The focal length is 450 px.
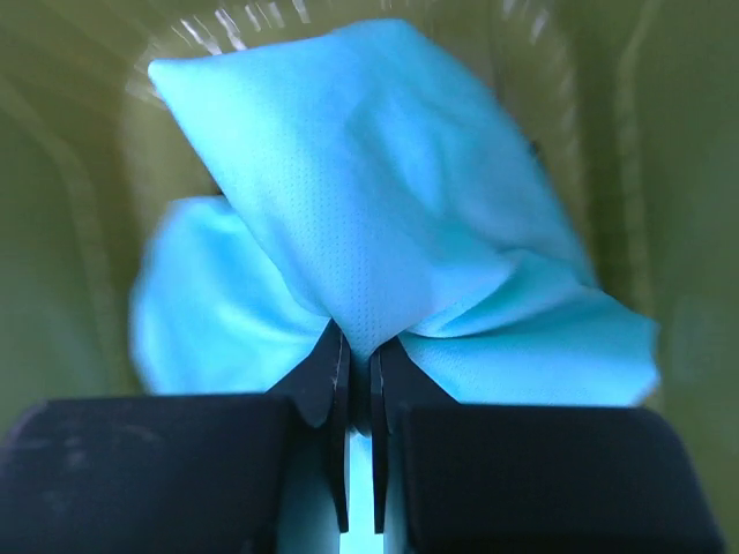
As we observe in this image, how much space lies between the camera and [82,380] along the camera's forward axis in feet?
0.627

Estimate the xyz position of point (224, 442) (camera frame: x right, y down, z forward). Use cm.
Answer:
(-1.2, 1.3, 3.6)

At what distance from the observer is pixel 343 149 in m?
0.131

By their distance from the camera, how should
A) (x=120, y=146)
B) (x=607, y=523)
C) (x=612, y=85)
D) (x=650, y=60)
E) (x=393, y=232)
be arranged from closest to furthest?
(x=607, y=523)
(x=393, y=232)
(x=650, y=60)
(x=612, y=85)
(x=120, y=146)

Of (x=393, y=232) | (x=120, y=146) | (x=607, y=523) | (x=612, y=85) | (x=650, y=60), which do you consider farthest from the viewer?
(x=120, y=146)

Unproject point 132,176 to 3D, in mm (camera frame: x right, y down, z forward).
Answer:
(-128, -54, 240)

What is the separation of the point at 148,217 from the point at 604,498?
26.2 cm

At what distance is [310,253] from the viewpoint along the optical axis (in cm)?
11.9

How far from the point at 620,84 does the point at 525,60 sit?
2.26 inches

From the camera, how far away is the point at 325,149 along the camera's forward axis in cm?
12.8

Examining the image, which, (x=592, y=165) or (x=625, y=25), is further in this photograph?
(x=592, y=165)

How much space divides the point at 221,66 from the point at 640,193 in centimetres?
18.2

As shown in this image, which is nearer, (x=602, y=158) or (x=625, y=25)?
(x=625, y=25)

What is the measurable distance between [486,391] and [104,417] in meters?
0.121

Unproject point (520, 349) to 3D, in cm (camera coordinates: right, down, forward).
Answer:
(4.9, 2.4, 14.8)

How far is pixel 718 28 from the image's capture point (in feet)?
0.494

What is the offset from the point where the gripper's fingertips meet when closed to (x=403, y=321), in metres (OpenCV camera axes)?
(0.011, -0.006, -0.033)

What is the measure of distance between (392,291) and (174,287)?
143mm

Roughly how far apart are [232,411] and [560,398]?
0.455 feet

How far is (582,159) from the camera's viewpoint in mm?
240

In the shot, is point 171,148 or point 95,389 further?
point 171,148

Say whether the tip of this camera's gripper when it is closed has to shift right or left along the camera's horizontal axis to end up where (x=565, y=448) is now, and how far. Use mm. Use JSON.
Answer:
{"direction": "right", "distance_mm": 17}

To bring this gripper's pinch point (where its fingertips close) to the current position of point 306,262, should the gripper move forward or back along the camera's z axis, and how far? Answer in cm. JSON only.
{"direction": "back", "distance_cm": 2.9}

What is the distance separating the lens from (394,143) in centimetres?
15.3

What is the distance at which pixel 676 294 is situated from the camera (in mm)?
189

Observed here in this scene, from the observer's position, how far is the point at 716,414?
0.177 m

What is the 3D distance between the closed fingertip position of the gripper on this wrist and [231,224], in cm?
9.8
